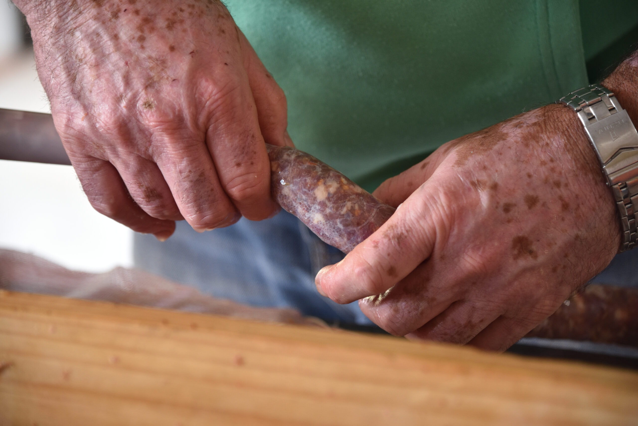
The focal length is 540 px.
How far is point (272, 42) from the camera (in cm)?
33.1
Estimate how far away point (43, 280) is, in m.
0.312
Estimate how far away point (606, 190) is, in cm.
21.8
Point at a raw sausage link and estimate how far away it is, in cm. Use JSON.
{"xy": [325, 198], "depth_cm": 22.9}
